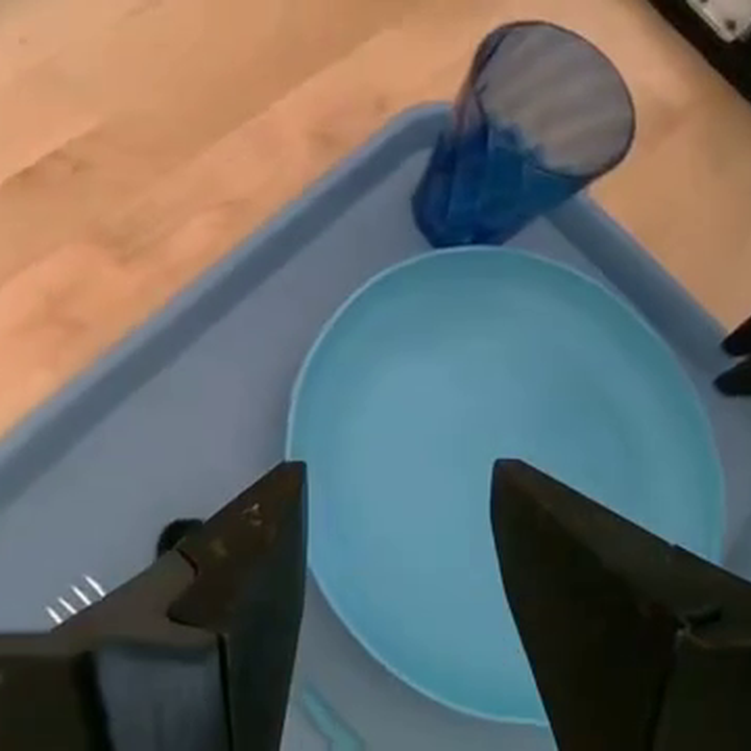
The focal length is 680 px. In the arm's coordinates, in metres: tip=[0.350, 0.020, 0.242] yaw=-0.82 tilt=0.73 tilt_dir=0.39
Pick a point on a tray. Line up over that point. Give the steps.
Tray: at (153, 439)
Going straight down, the gripper lands at: (215, 572)
Gap right in the picture ≈ -0.034 m
Gap up in the picture ≈ 0.063 m
Picture right, in the arm's axes = (cos(yaw), sin(yaw)) = (cos(-0.82), sin(-0.82)) = (0.682, -0.731)
Picture up, in the arm's axes = (-sin(yaw), cos(yaw)) = (0.731, 0.682)
Move = gap right × picture right + gap up × picture up = -0.034 × (0.682, -0.731) + 0.063 × (0.731, 0.682) = (0.023, 0.068) m
Target = tip + move = (0.350, 0.020) + (0.023, 0.068) = (0.373, 0.088) m
Length of the move = √(0.023² + 0.068²) = 0.072 m
Lined up before the move (within 0.02 m)? 0.072 ≥ 0.02, so no
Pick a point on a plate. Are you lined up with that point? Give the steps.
Plate: at (482, 361)
Going straight down, the gripper lands at: (215, 572)
Gap right in the picture ≈ 0.145 m
Gap up in the picture ≈ 0.119 m
Picture right, in the arm's axes = (cos(yaw), sin(yaw)) = (cos(-0.82), sin(-0.82)) = (0.682, -0.731)
Picture up, in the arm's axes = (-sin(yaw), cos(yaw)) = (0.731, 0.682)
Move = gap right × picture right + gap up × picture up = 0.145 × (0.682, -0.731) + 0.119 × (0.731, 0.682) = (0.186, -0.025) m
Target = tip + move = (0.350, 0.020) + (0.186, -0.025) = (0.536, -0.005) m
Length of the move = √(0.186² + (-0.025)²) = 0.188 m
Lined up (within 0.02 m)? 0.188 ≥ 0.02, so no
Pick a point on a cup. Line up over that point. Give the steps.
Cup: at (499, 174)
Going straight down, the gripper lands at: (215, 572)
Gap right in the picture ≈ 0.115 m
Gap up in the picture ≈ 0.184 m
Picture right, in the arm's axes = (cos(yaw), sin(yaw)) = (cos(-0.82), sin(-0.82)) = (0.682, -0.731)
Picture up, in the arm's axes = (-sin(yaw), cos(yaw)) = (0.731, 0.682)
Move = gap right × picture right + gap up × picture up = 0.115 × (0.682, -0.731) + 0.184 × (0.731, 0.682) = (0.213, 0.041) m
Target = tip + move = (0.350, 0.020) + (0.213, 0.041) = (0.563, 0.061) m
Length of the move = √(0.213² + 0.041²) = 0.217 m
Lined up before the move (within 0.02 m)? 0.217 ≥ 0.02, so no
